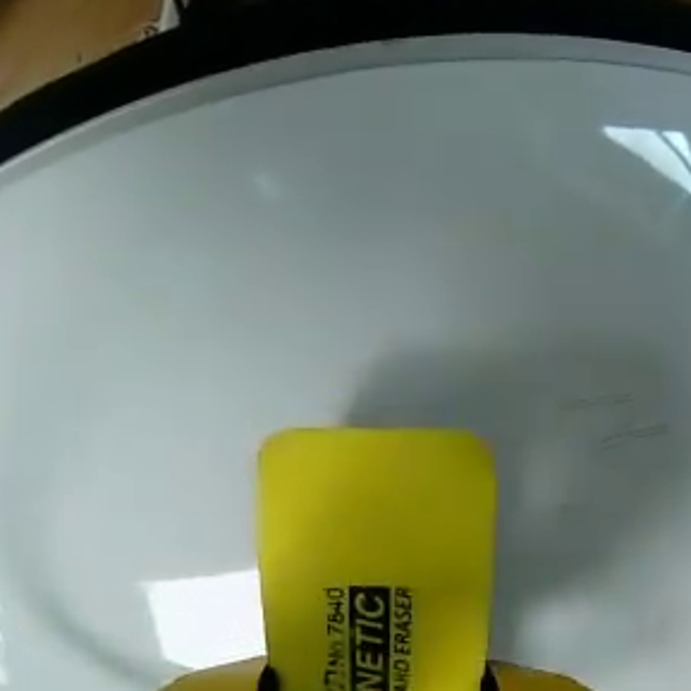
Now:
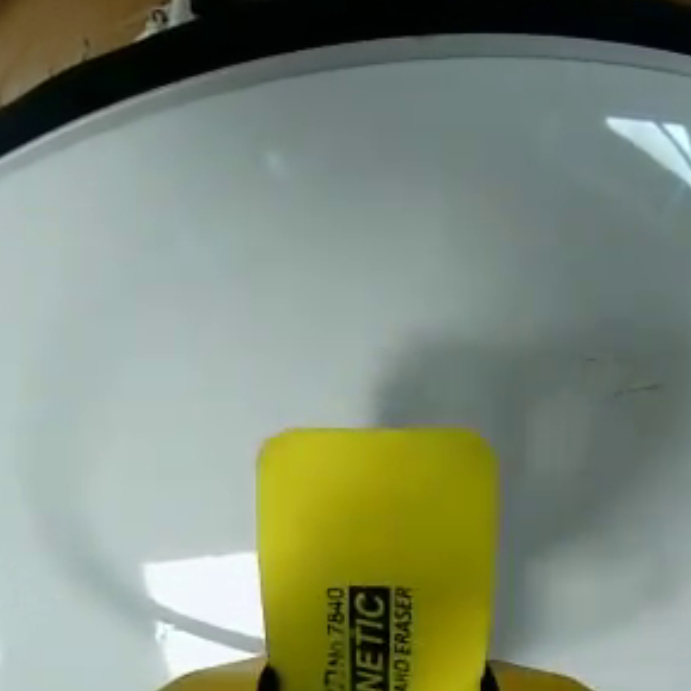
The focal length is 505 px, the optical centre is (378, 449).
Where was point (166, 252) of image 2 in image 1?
[146, 268]
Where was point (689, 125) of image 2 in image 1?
[688, 131]
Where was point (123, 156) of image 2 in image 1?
[106, 170]
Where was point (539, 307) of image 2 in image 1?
[533, 323]
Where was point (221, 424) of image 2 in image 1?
[200, 448]
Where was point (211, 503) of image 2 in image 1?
[191, 529]
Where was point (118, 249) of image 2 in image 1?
[99, 266]
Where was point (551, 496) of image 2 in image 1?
[546, 523]
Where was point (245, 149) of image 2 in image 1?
[227, 161]
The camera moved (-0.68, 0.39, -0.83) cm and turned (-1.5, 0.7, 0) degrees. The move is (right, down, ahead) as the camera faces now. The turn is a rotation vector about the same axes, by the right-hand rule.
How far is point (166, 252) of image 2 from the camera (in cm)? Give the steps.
Same point in image 1: (146, 268)
Lens distortion: too large to triangulate
Depth by eye: about 17.0 cm
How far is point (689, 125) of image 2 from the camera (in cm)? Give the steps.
Same point in image 1: (688, 131)
Lens distortion: too large to triangulate
Depth by eye: about 15.9 cm
